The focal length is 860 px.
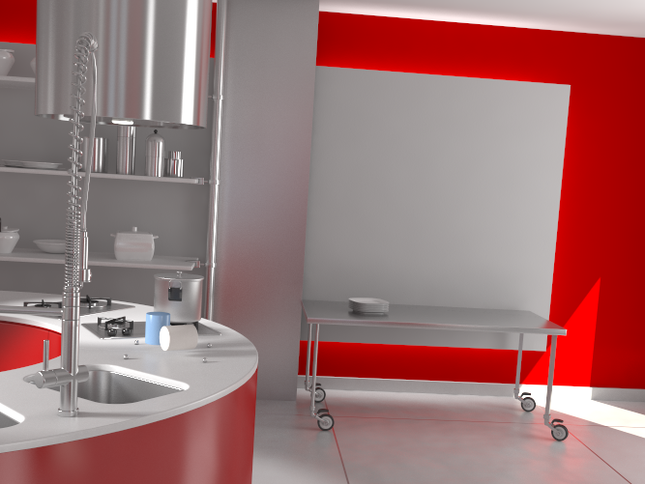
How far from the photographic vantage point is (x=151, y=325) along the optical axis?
2843 millimetres

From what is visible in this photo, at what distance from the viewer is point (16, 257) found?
4.97 meters

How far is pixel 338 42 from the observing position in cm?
588

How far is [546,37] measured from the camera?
19.6 feet

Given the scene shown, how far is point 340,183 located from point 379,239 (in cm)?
45

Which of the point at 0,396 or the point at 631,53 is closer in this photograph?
the point at 0,396

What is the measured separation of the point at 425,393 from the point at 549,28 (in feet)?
8.81

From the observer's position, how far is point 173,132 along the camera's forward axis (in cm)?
555

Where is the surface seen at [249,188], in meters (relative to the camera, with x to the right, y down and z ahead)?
(-0.47, -0.34, 5.54)

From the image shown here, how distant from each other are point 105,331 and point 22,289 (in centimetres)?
272

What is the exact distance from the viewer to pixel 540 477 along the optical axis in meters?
4.42

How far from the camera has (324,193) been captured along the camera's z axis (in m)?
5.65

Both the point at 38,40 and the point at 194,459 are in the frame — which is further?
the point at 38,40

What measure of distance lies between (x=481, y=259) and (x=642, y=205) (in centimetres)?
133

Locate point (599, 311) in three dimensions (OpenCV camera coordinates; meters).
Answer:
(2.00, 0.50, 6.16)

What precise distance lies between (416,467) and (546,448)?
3.06ft

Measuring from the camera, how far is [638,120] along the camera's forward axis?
6067mm

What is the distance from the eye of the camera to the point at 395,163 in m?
5.67

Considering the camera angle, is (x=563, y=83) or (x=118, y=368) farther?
(x=563, y=83)

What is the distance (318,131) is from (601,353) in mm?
2628

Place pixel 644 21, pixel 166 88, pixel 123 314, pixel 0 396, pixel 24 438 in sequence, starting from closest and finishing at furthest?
pixel 24 438 < pixel 0 396 < pixel 166 88 < pixel 123 314 < pixel 644 21

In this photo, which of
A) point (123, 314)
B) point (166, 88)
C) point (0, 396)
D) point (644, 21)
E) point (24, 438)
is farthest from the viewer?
point (644, 21)

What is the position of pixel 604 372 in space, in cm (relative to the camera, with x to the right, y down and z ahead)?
(207, 95, 620)
